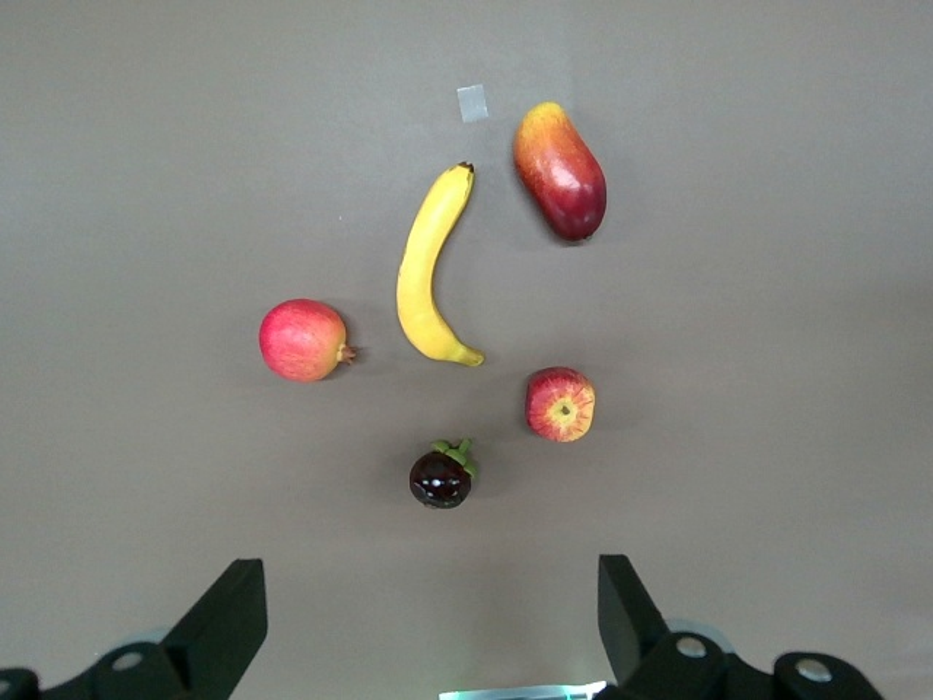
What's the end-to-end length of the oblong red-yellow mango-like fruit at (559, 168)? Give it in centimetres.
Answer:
11
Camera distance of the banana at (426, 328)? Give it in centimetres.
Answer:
53
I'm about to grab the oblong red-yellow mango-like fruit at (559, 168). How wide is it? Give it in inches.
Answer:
2
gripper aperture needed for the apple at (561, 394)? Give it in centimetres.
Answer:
6
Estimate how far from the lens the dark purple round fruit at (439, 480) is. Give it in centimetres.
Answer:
54
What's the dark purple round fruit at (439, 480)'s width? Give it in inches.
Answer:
2
